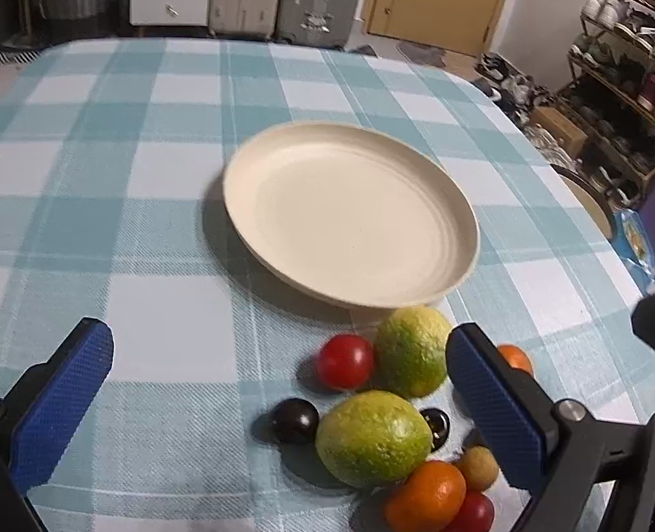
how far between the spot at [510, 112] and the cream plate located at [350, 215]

About 73.8 inches.

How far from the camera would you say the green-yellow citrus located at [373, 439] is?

It's about 7.0 inches away.

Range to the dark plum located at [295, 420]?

The dark plum located at [295, 420] sits about 8.1 inches away.

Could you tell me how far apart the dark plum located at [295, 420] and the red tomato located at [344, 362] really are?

Looks like 1.8 inches.

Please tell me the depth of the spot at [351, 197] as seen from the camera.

That's 14.4 inches.

